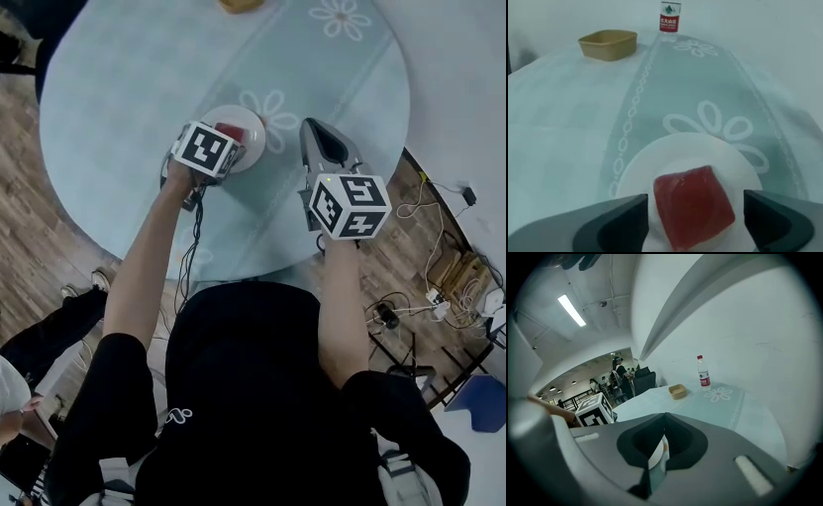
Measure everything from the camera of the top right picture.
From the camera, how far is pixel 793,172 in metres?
0.122 m.
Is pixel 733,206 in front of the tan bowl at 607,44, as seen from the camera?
Yes.
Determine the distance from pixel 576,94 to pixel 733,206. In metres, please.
0.295 m.
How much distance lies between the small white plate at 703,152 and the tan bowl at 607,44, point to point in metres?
0.309 m.
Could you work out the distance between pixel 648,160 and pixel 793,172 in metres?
0.210 m.
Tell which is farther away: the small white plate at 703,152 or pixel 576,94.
Pixel 576,94.
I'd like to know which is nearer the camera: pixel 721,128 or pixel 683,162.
Pixel 683,162.
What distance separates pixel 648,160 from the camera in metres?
0.132 m.
